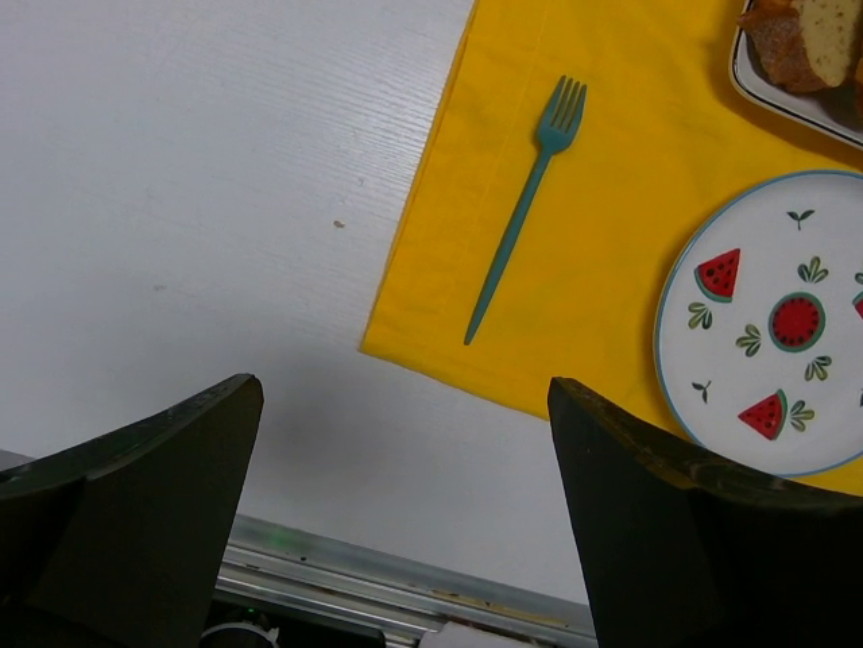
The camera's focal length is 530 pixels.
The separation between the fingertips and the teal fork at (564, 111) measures 0.247 metres.
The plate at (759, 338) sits 0.315 metres from the gripper's fingertips.
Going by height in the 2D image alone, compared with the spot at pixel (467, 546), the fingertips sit higher.
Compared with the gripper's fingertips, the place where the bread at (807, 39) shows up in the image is higher.
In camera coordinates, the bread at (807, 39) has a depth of 0.291 metres.
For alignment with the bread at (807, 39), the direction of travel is right.
